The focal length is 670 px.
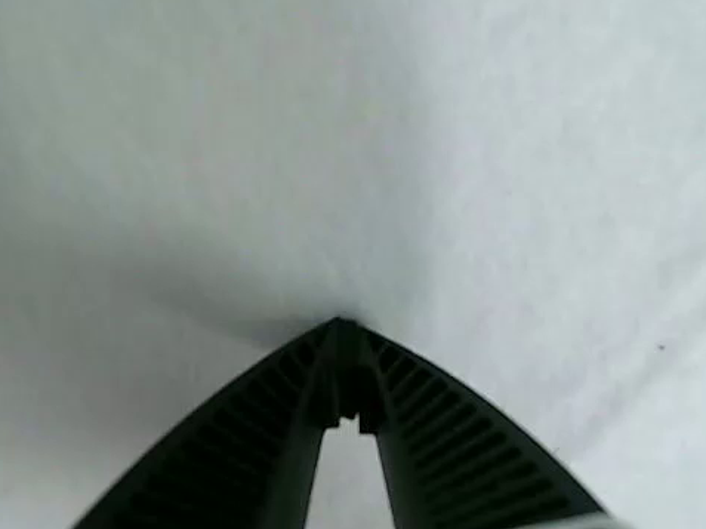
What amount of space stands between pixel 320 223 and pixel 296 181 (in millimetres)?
10

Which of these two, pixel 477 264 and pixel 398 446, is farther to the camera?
pixel 477 264

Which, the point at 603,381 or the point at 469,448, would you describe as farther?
the point at 603,381

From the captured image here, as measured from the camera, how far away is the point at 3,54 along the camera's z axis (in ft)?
0.390

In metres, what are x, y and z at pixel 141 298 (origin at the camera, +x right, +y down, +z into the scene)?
(-0.044, 0.007, 0.142)

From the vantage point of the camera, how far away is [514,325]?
0.486 feet

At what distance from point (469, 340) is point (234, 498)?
0.075 m

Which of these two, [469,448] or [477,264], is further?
[477,264]

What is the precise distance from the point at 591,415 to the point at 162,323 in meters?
0.101

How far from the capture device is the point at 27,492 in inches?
6.47

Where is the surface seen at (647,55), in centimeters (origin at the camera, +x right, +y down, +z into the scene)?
(5.5, -3.9, 12.2)

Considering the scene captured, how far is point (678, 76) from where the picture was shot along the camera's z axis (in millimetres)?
124

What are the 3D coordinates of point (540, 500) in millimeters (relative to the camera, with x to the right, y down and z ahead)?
(24, 30, 87)

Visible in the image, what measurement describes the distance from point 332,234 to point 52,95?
0.057 m

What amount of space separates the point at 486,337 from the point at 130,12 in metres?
0.096

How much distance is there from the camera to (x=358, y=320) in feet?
0.473

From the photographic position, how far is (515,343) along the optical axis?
0.150m

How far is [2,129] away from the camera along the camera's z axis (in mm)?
125

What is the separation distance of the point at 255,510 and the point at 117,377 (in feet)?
0.245

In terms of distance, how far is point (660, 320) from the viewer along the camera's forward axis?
5.86 inches

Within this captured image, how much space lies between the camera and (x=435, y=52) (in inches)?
4.73
